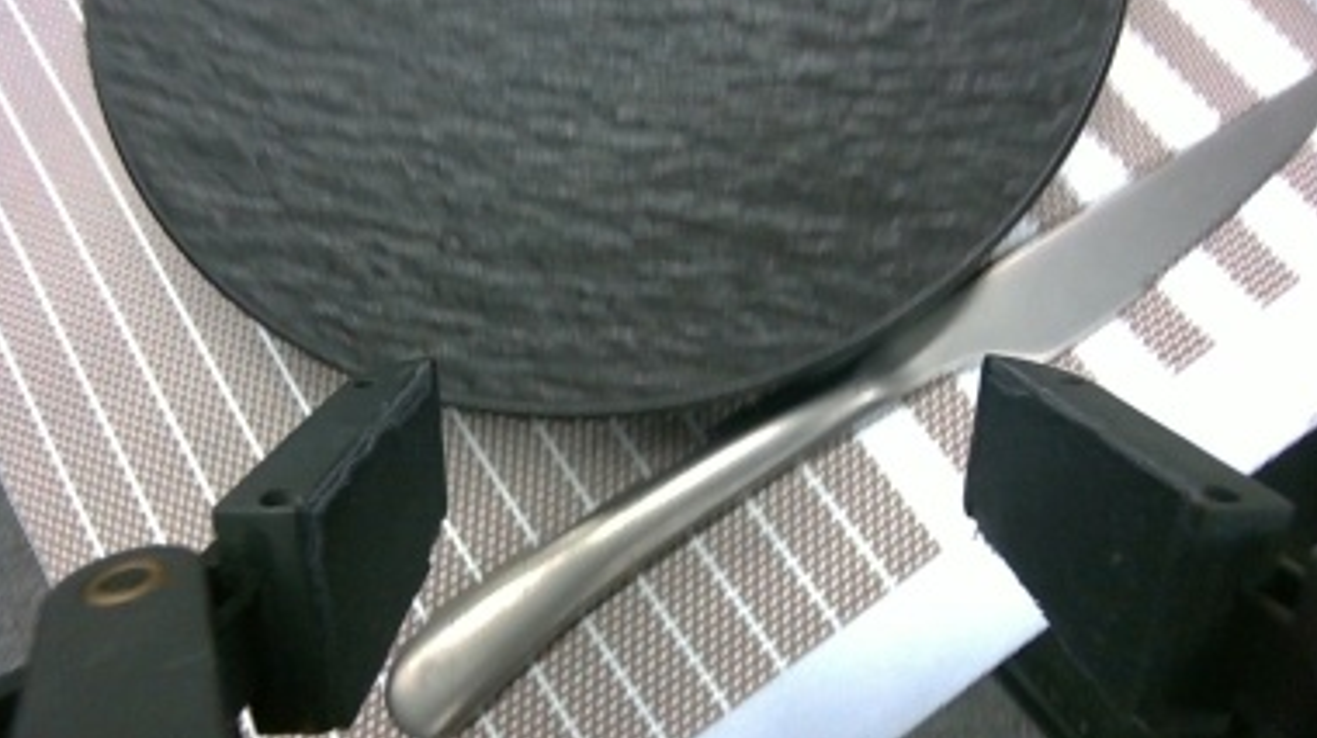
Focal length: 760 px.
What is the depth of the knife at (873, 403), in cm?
15.5
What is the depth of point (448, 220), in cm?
15.0
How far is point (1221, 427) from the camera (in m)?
0.14
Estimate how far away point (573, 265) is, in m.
0.15
